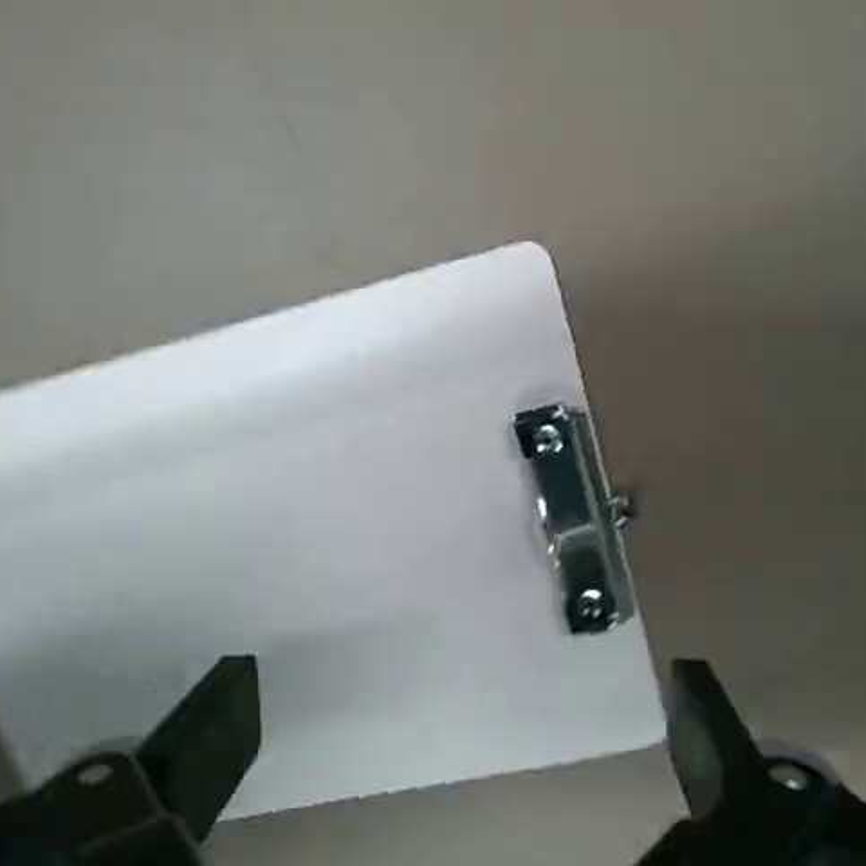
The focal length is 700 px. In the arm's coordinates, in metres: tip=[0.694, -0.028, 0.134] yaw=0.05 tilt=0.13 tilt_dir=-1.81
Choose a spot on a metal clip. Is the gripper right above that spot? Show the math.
Metal clip: pixel (585, 515)
Spot straight below the gripper: (504, 484)
Offset right in the picture ≈ 0.033 m
Offset up in the picture ≈ -0.011 m
Picture right, in the arm's axes = (cos(yaw), sin(yaw)) = (cos(0.05), sin(0.05)) = (0.999, 0.050)
Picture up, in the arm's axes = (-sin(yaw), cos(yaw)) = (-0.050, 0.999)
Move = offset right × picture right + offset up × picture up = 0.033 × (0.999, 0.050) + (-0.011) × (-0.050, 0.999) = (0.034, -0.009) m
Target = tip + move = (0.694, -0.028) + (0.034, -0.009) = (0.728, -0.037) m
Distance to move = √(0.034² + (-0.009)²) = 0.035 m
Lined up (within 0.02 m)? 0.035 ≥ 0.02, so no
